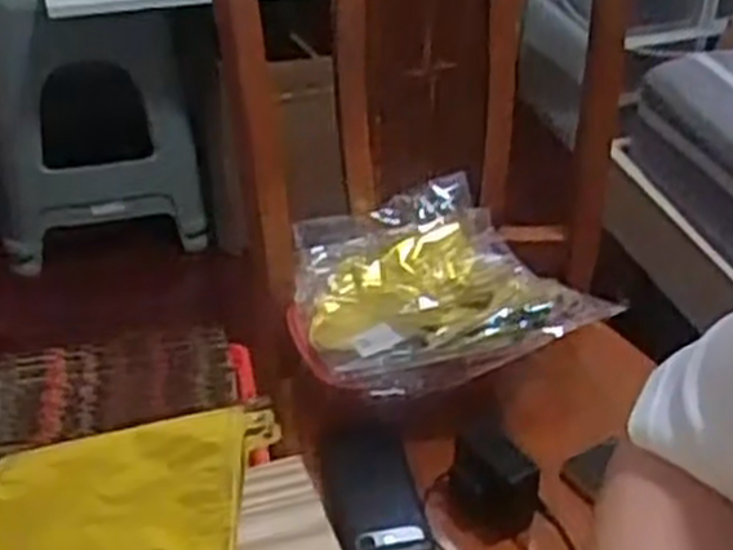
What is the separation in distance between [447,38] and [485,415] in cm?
41.3

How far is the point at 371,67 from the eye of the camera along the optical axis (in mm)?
1098

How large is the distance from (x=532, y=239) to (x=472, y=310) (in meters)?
0.212

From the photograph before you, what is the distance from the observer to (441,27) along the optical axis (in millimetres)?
1132

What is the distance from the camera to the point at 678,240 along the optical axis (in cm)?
198.3

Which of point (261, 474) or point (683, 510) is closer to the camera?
point (683, 510)

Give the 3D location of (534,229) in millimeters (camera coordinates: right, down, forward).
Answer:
(198, -54, 1218)

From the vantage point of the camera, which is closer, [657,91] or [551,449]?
[551,449]

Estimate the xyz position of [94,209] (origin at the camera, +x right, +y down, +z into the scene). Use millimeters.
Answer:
(-523, -126, 1999)

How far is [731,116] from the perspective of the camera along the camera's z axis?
1.960 m

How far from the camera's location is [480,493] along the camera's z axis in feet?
3.144

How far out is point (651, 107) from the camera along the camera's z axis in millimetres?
1913

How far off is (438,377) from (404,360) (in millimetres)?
35

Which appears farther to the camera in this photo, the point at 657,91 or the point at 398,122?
the point at 657,91

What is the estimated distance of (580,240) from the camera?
4.076ft

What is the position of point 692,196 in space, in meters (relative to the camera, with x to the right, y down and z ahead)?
(0.620, -0.149, 1.977)

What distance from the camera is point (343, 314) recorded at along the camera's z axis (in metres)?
1.035

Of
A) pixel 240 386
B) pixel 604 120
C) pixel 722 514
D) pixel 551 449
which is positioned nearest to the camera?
pixel 722 514

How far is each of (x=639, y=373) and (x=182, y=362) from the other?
471mm

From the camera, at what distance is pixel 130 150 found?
2.081 metres

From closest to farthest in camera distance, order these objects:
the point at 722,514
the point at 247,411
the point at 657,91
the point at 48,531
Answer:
the point at 722,514
the point at 48,531
the point at 247,411
the point at 657,91

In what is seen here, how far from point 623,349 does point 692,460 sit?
2.232 ft

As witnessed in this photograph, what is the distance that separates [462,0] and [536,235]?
284 mm
